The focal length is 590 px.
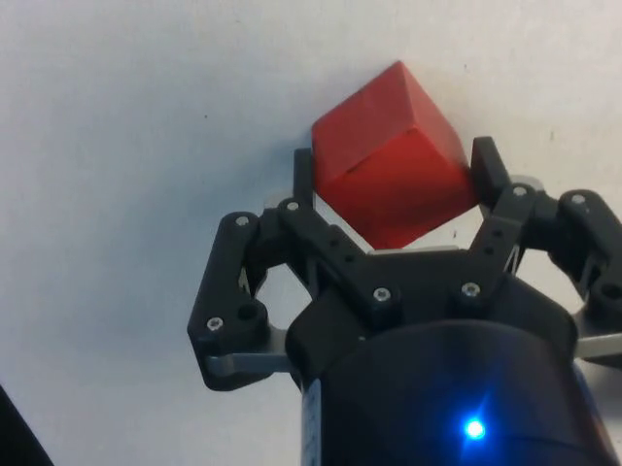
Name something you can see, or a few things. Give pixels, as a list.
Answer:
- red block [374, 146]

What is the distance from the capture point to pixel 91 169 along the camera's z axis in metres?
0.28

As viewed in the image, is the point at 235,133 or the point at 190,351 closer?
the point at 235,133

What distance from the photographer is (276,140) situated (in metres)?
0.27

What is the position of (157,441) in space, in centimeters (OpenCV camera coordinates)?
(-11.9, 15.2, 45.6)

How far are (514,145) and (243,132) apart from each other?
127 millimetres

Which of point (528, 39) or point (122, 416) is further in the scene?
point (122, 416)

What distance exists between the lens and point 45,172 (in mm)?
284

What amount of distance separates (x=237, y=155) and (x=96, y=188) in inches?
2.86

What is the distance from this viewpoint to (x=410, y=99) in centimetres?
22.1

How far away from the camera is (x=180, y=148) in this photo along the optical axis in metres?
0.28

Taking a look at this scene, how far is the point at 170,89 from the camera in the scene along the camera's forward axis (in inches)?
10.08

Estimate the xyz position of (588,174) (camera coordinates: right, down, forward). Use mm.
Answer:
(135, -34, 291)

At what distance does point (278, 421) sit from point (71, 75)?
289 millimetres

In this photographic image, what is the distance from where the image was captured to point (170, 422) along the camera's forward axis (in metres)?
0.44

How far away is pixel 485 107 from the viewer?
0.27 meters

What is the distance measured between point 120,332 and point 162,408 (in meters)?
0.09
